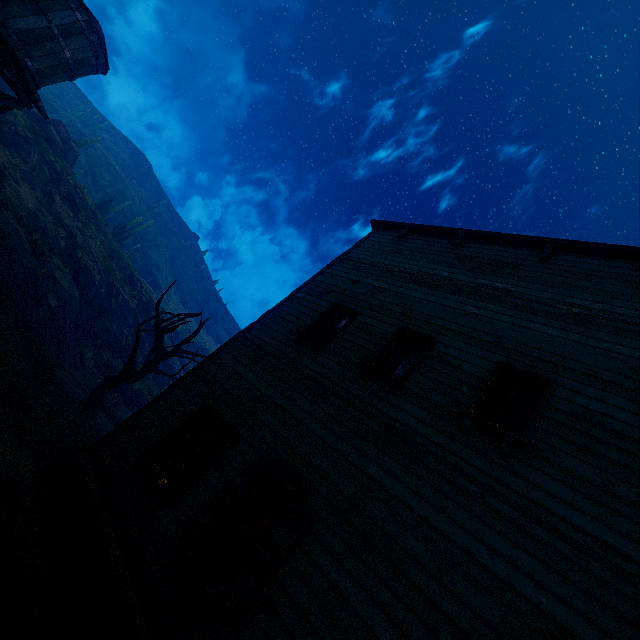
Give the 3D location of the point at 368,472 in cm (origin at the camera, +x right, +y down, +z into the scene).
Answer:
(72, 227, 477)

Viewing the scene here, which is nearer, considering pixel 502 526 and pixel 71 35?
pixel 502 526

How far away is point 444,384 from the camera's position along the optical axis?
5.60m

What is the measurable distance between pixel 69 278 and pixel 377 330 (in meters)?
20.9

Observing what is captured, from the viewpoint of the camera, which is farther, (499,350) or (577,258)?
(577,258)

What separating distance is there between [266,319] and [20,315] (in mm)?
9326

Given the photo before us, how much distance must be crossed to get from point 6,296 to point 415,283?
13013 mm

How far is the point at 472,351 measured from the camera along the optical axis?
5.96 meters

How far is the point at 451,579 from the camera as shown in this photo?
142 inches

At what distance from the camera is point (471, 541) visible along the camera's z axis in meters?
3.84

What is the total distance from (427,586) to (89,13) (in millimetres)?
18266

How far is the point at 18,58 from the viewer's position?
9.84 m

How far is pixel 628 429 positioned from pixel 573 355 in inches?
53.8

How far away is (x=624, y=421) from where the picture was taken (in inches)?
172

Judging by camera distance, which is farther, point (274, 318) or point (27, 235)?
point (27, 235)

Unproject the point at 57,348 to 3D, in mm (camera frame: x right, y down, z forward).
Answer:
(-11920, 1294, 14531)

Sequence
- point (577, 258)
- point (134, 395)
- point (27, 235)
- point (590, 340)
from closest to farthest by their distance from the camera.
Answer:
point (590, 340) < point (577, 258) < point (27, 235) < point (134, 395)

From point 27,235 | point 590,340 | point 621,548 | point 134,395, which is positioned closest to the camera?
point 621,548

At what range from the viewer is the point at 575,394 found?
4.85 m

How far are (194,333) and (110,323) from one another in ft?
39.7

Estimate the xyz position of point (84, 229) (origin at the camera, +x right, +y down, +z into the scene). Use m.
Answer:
(-17.97, -6.91, 24.42)

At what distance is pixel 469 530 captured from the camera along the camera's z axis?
3912 mm

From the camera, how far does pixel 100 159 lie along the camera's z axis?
5328 centimetres
